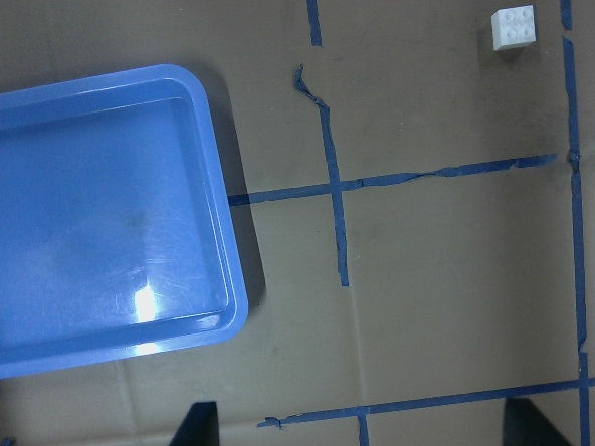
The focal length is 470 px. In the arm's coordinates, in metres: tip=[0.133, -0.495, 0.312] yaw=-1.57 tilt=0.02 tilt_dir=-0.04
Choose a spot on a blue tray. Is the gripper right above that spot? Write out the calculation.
Blue tray: pixel (119, 256)
Going straight down, the gripper lands at: (336, 270)
Error right in the picture ≈ -0.220 m
Error up in the picture ≈ 0.019 m
Picture right, in the arm's axes = (cos(yaw), sin(yaw)) = (cos(-1.57), sin(-1.57)) = (0.001, -1.000)
Picture up, in the arm's axes = (-sin(yaw), cos(yaw)) = (1.000, 0.001)
Move = error right × picture right + error up × picture up = -0.220 × (0.001, -1.000) + 0.019 × (1.000, 0.001) = (0.019, 0.220) m
Target = tip + move = (0.133, -0.495) + (0.019, 0.220) = (0.152, -0.275) m
Distance to move = √(0.019² + 0.220²) = 0.221 m
Lined up (within 0.02 m)? 0.221 ≥ 0.02, so no
